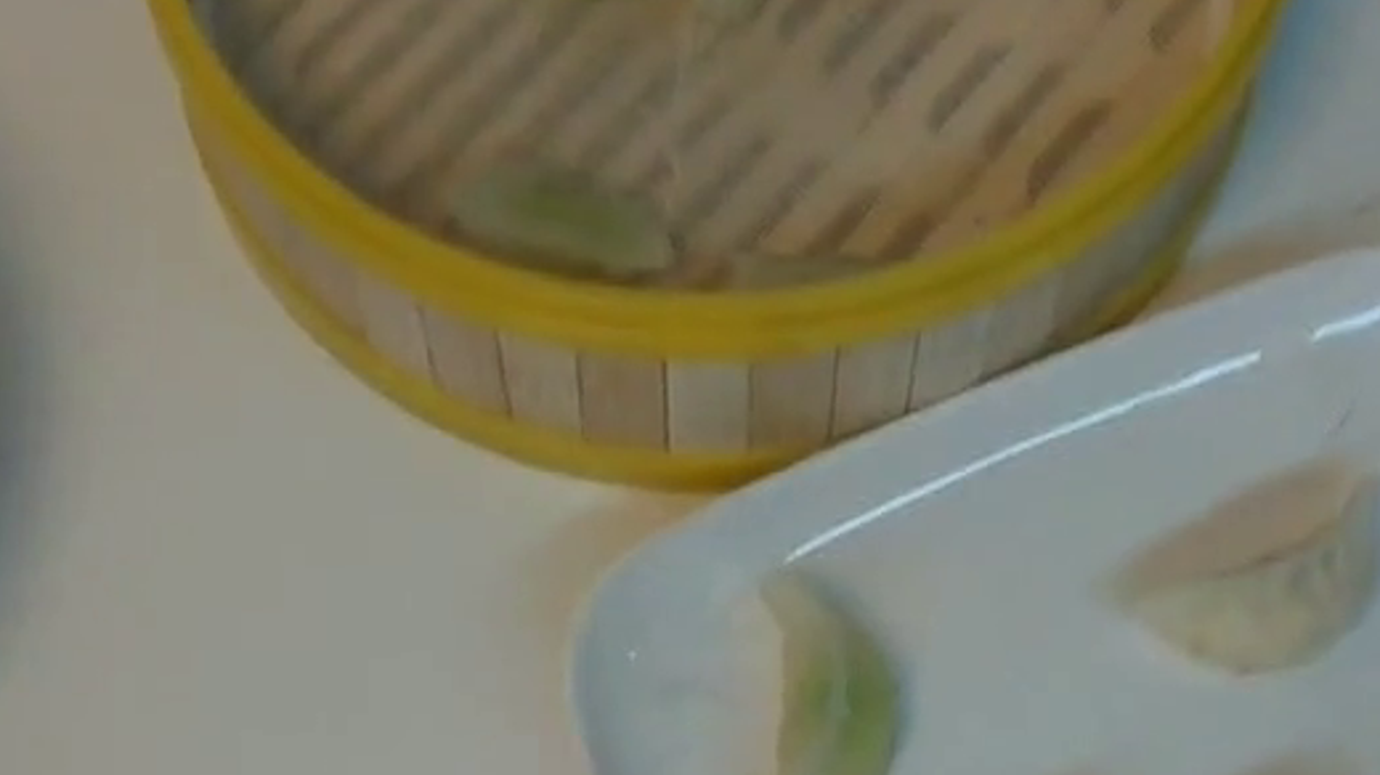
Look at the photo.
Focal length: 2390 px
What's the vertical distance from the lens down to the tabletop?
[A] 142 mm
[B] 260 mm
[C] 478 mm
[C] 478 mm
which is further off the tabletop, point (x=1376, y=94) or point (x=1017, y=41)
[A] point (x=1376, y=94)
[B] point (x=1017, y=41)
[B] point (x=1017, y=41)
